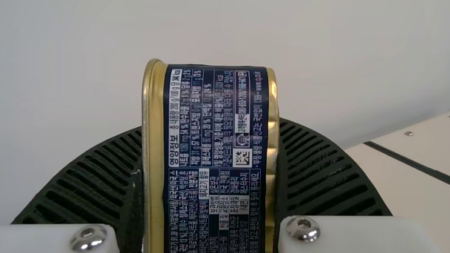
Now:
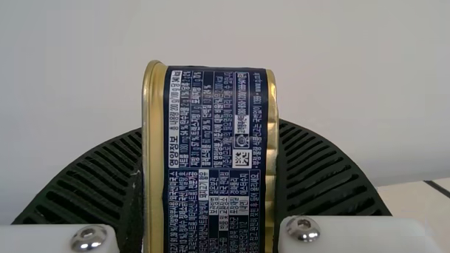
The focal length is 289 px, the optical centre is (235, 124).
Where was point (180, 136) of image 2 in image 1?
moved
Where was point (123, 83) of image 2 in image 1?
[5, 90]
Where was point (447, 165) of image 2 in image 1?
[385, 117]
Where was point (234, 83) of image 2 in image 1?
moved
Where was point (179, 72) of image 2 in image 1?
on the gripper
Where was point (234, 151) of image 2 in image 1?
moved
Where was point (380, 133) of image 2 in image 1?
[316, 97]
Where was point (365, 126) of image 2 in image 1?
[299, 92]
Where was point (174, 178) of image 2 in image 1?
moved
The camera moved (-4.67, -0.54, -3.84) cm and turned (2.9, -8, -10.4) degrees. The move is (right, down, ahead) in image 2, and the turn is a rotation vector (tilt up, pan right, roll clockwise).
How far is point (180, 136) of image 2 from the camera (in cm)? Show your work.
Match in image 1: it moved, so can't triangulate
Depth by eye ≈ 9.8 cm
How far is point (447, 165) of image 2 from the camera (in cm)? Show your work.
Match in image 1: (385, 117)
Lens distortion: small
Without the rotation = (385, 117) rotated by (-2.9, 8, 10.4) degrees = (438, 165)
Parallax in x = 438 − 447 = -9 px, too small to triangulate
Depth by eye ≈ 55.2 cm
